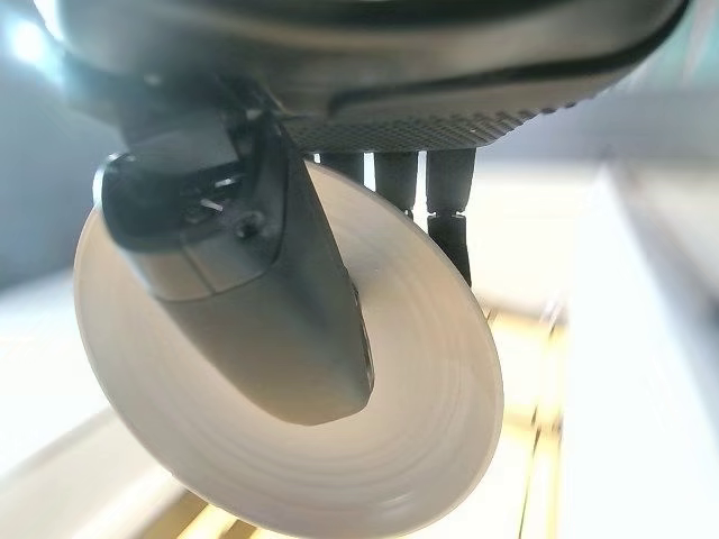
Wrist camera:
[INFO] lens-to-spot at pixel [263, 148] distance: 5.9 centimetres
[INFO] Distance (the spot at pixel [628, 49], the spot at pixel [89, 298]): 18.2 centimetres
[INFO] camera-nearest of the spot at pixel [407, 279] and the spot at pixel [511, 103]: the spot at pixel [511, 103]
[INFO] farther one between the spot at pixel [89, 298] and the spot at pixel [628, 49]: the spot at pixel [89, 298]
[INFO] depth reading for the spot at pixel [511, 124]: 7.3 centimetres
[INFO] true distance the spot at pixel [511, 124] to the spot at pixel [511, 103]: 1.3 centimetres
